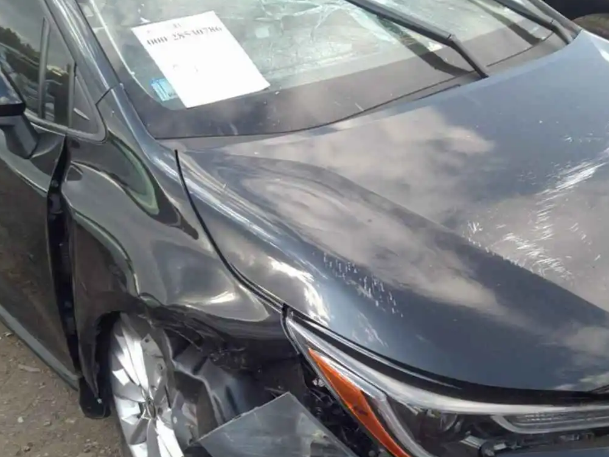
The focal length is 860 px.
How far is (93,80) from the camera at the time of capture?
2.18 meters

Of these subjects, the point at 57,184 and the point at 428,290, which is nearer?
the point at 428,290

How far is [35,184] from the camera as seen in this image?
2.36 metres

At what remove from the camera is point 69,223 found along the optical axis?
7.38ft

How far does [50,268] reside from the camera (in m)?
2.38

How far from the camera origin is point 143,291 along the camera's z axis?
196cm

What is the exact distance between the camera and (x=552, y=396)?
1522 millimetres

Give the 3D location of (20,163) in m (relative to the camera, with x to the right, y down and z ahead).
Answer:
(-0.78, -0.17, 2.43)

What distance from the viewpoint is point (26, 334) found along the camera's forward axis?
280cm

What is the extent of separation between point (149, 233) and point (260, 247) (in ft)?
1.05

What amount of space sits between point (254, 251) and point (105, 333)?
72 cm

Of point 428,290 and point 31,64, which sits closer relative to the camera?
point 428,290

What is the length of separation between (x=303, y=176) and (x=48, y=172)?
0.76m

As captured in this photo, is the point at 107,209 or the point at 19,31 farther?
the point at 19,31

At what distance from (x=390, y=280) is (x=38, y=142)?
1161mm

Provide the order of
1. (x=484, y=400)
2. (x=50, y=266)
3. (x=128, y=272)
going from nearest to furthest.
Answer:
1. (x=484, y=400)
2. (x=128, y=272)
3. (x=50, y=266)

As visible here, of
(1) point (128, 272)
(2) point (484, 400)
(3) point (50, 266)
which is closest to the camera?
(2) point (484, 400)

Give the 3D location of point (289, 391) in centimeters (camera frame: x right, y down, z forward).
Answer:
(-3, 31, 165)

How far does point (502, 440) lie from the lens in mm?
1502

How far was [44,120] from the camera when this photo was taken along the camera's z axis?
2346mm

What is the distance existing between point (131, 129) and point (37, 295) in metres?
0.73

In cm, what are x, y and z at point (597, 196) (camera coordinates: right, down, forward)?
(65, -7, 191)

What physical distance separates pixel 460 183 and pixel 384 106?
0.40 meters
